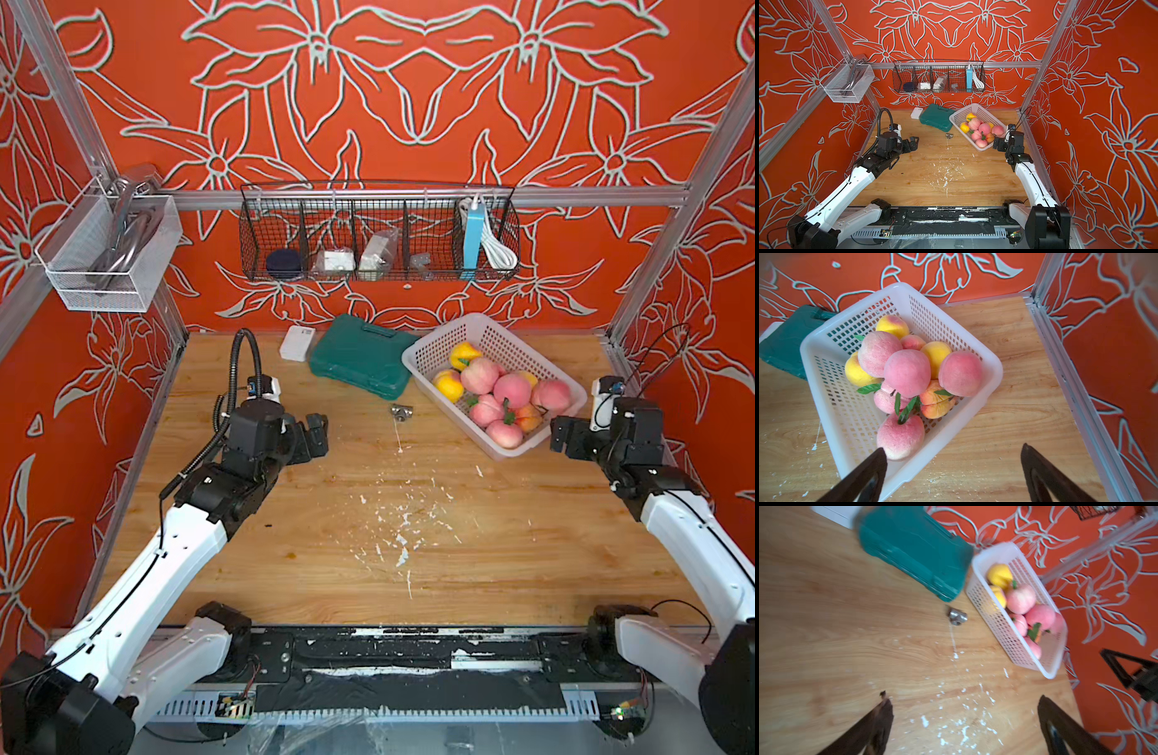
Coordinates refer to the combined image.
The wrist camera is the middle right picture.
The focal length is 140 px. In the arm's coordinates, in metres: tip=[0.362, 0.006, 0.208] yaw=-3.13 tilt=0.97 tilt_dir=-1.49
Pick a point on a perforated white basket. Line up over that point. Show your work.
Perforated white basket: pixel (899, 285)
Going straight down, the gripper lands at: (965, 457)
Offset right in the image: about -0.149 m
Offset up in the image: about 0.347 m
Image right, in the arm's axes = (cos(yaw), sin(yaw)) = (cos(-3.13), sin(-3.13)) = (-1.000, -0.012)
Image up, in the arm's axes = (-sin(yaw), cos(yaw)) = (0.012, -1.000)
Move = offset right * image right + offset up * image up = -0.149 * (-1.000, -0.012) + 0.347 * (0.012, -1.000) = (0.153, -0.345) m
Goal = tip + move = (0.362, 0.006) + (0.153, -0.345) = (0.515, -0.339) m
Distance to move = sqrt(0.153^2 + (-0.345)^2) = 0.377 m
Lined up to begin with (within 0.02 m)? 0.377 >= 0.02, so no
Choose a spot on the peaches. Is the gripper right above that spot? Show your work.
Peaches: pixel (907, 373)
Going straight down, the gripper lands at: (965, 457)
Offset right in the image: about -0.077 m
Offset up in the image: about 0.099 m
Image right, in the arm's axes = (cos(yaw), sin(yaw)) = (cos(-3.13), sin(-3.13)) = (-1.000, -0.012)
Image up, in the arm's axes = (-sin(yaw), cos(yaw)) = (0.012, -1.000)
Move = offset right * image right + offset up * image up = -0.077 * (-1.000, -0.012) + 0.099 * (0.012, -1.000) = (0.078, -0.098) m
Goal = tip + move = (0.362, 0.006) + (0.078, -0.098) = (0.440, -0.092) m
Distance to move = sqrt(0.078^2 + (-0.098)^2) = 0.125 m
Lined up (within 0.02 m)? 0.125 >= 0.02, so no
